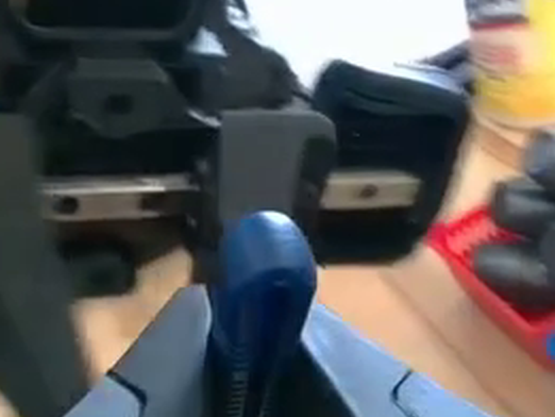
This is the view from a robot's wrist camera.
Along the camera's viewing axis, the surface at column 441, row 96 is eighteen centimetres out.
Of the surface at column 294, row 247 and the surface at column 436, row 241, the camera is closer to the surface at column 294, row 247.
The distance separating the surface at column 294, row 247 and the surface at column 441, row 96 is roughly eleven centimetres.
